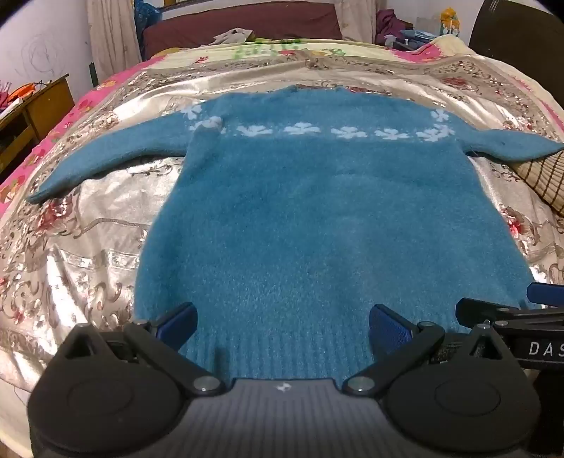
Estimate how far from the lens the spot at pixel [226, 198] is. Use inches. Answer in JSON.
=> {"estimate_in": 10.6}
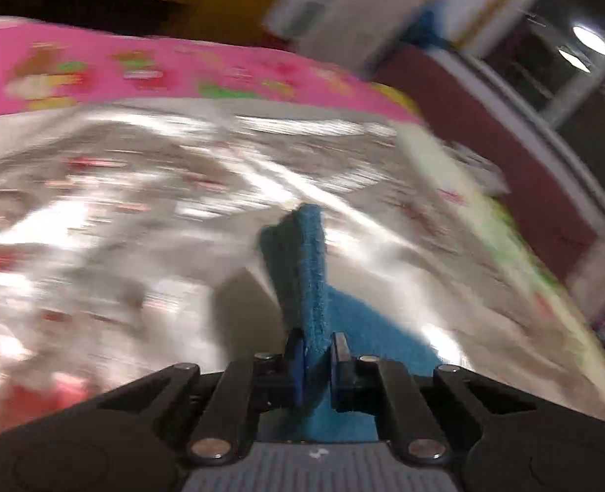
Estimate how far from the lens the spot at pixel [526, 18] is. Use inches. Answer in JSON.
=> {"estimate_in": 65.7}
